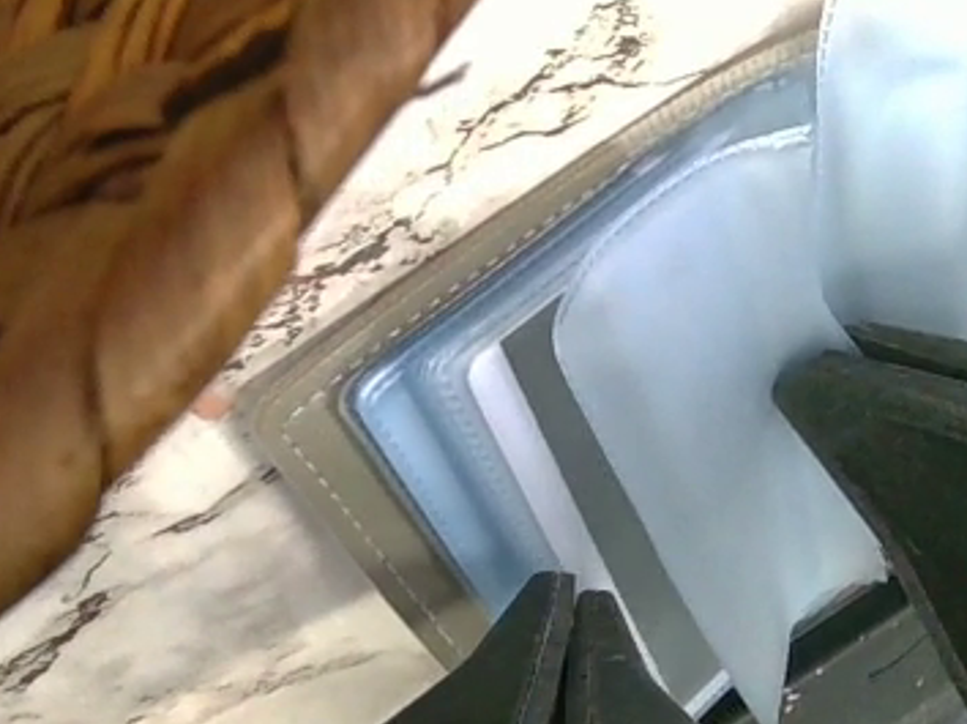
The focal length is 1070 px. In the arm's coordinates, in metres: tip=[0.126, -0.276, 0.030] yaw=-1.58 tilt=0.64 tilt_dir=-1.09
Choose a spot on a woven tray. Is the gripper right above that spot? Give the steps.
Woven tray: at (31, 236)
Going straight down, the gripper lands at: (520, 567)
Gap right in the picture ≈ -0.053 m
Gap up in the picture ≈ 0.083 m
Picture right, in the arm's axes = (cos(yaw), sin(yaw)) = (cos(-1.58), sin(-1.58)) = (-0.009, -1.000)
Picture up, in the arm's axes = (-sin(yaw), cos(yaw)) = (1.000, -0.009)
Move = gap right · picture right + gap up · picture up = -0.053 · (-0.009, -1.000) + 0.083 · (1.000, -0.009) = (0.083, 0.052) m
New position = tip + move = (0.126, -0.276) + (0.083, 0.052) = (0.209, -0.224) m
Length of the move = √(0.083² + 0.052²) = 0.098 m
Lined up (within 0.02 m)? 0.098 ≥ 0.02, so no
